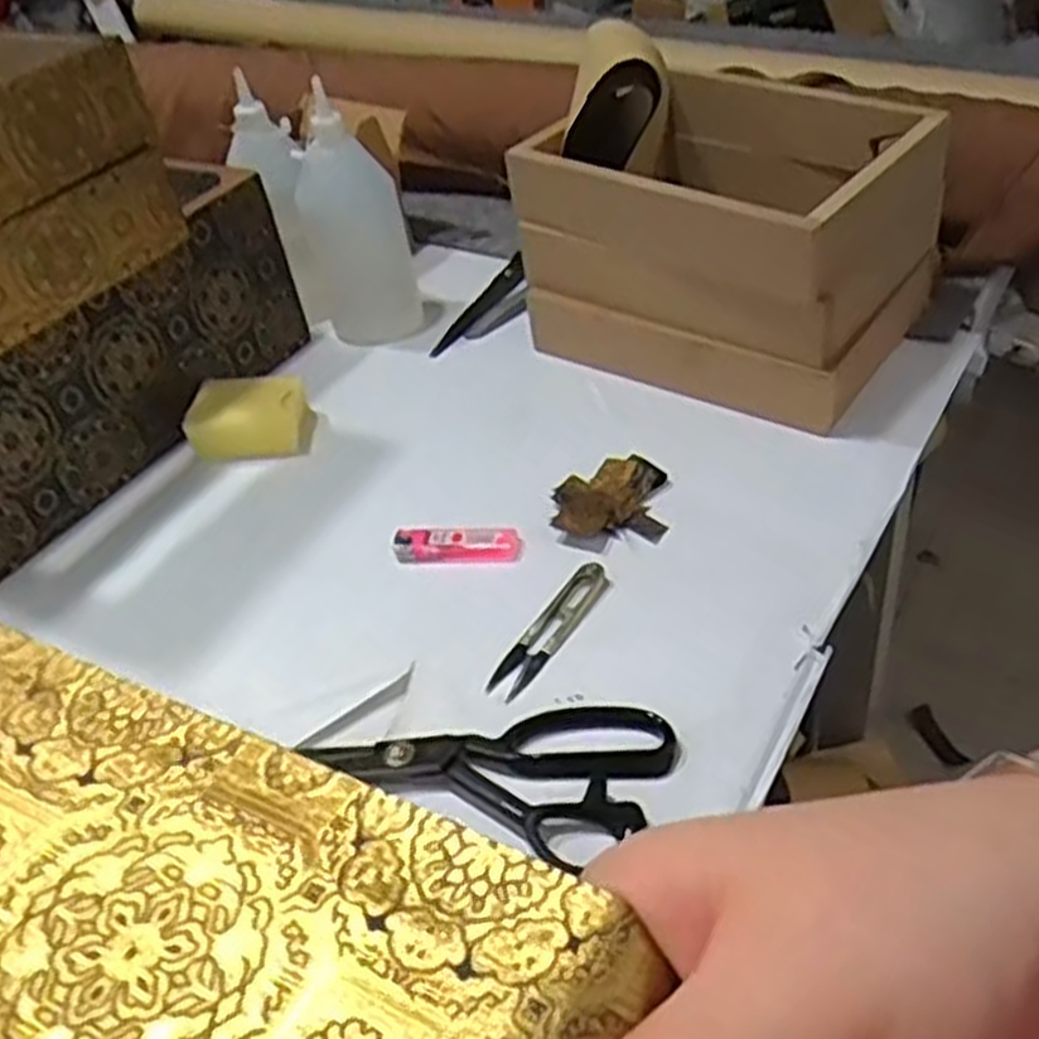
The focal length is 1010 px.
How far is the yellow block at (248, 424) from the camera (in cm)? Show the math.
Edge pixels: (181, 424), (315, 414)
Physical size ~ 9.7 cm
Size in pixels = sqrt((315 - 181)**2 + (424 - 414)**2) = 134 px
Distance = focal length * physical size / size in pixels = 1010 * 9.7 / 134 = 73.1 cm
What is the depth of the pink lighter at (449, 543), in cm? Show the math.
Edge pixels: (392, 544), (522, 544)
Physical size ~ 8.1 cm
Size in pixels = 522 - 392 = 130 px
Distance = focal length * physical size / size in pixels = 1010 * 8.1 / 130 = 62.9 cm
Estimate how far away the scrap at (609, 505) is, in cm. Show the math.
Edge pixels: (554, 488), (664, 488)
Physical size ~ 7.1 cm
Size in pixels = 664 - 554 = 110 px
Distance = focal length * physical size / size in pixels = 1010 * 7.1 / 110 = 65.2 cm
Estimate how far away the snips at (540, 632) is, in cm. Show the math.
Edge pixels: (597, 563), (487, 693)
Physical size ~ 9.7 cm
Size in pixels = sqrt((597 - 487)**2 + (693 - 563)**2) = 170 px
Distance = focal length * physical size / size in pixels = 1010 * 9.7 / 170 = 57.6 cm
